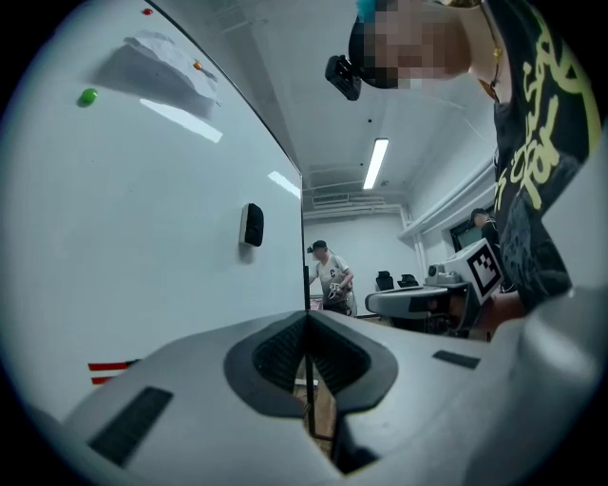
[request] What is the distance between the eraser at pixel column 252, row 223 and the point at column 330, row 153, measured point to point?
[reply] 3.15 metres.
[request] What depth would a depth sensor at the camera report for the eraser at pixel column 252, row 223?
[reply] 0.34 metres.
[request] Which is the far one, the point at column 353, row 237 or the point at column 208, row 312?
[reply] The point at column 353, row 237.
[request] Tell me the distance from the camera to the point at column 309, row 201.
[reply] 4.12 metres.
